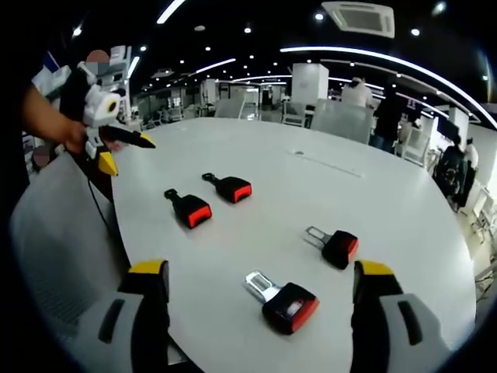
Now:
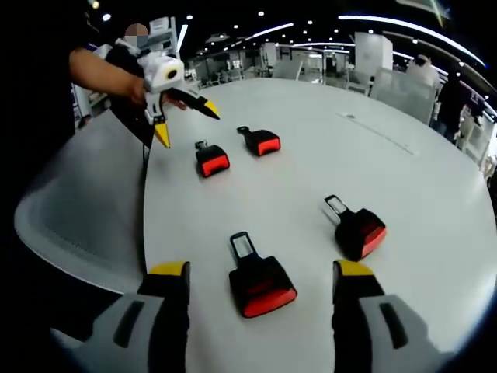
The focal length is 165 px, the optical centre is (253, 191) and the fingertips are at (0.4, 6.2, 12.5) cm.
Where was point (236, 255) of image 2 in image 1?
[257, 291]
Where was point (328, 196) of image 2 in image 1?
[307, 228]
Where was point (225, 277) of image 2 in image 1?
[258, 312]
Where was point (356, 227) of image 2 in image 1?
[337, 245]
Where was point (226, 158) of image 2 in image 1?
[208, 208]
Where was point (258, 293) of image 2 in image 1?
[295, 311]
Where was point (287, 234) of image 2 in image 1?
[287, 264]
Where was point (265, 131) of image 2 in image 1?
[233, 178]
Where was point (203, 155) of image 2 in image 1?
[184, 206]
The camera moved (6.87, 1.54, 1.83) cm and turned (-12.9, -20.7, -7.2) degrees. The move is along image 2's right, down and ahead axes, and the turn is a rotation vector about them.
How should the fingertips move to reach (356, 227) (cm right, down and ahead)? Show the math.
Match in image 1: (337, 245)
Lens distortion: significant, but it mostly cancels in the depth
With the camera's turn undone = (337, 245) rotated by (12.9, 20.7, 7.2) degrees = (416, 232)
Shift in x = 416 - 356 = 60 px
Pixels from centre = 416 - 253 = 163 px
Depth = (focal length * move right - pixels from centre * move ahead) / shift = (165 * 6.87 - 163 * 1.83) / 60 = (1133.55 - 298.29) / 60 = 835.26 / 60 = 13.9 cm
Right of the camera ≈ 10.2 cm
Down from the camera ≈ 3.5 cm
From the fingertips = (right, down, depth) - fingertips = (10.2, 3.5, 13.9) - (0.4, 6.2, 12.5) = (9.8, -2.7, 1.4) cm
Between the fingers? no
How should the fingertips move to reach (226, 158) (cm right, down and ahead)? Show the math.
Match in image 1: (208, 208)
Lens distortion: small
With the camera's turn undone = (208, 208) rotated by (12.9, 20.7, 7.2) degrees = (269, 169)
Shift in x = 269 - 226 = 43 px
Pixels from centre = 269 - 253 = 16 px
Depth = (focal length * move right - pixels from centre * move ahead) / shift = (165 * 6.87 - 16 * 1.83) / 43 = (1133.55 - 29.28) / 43 = 1104.27 / 43 = 25.7 cm
Right of the camera ≈ -4.4 cm
Down from the camera ≈ -5.2 cm
From the fingertips = (right, down, depth) - fingertips = (-4.4, -5.2, 25.7) - (0.4, 6.2, 12.5) = (-4.8, -11.4, 13.2) cm
Between the fingers? no
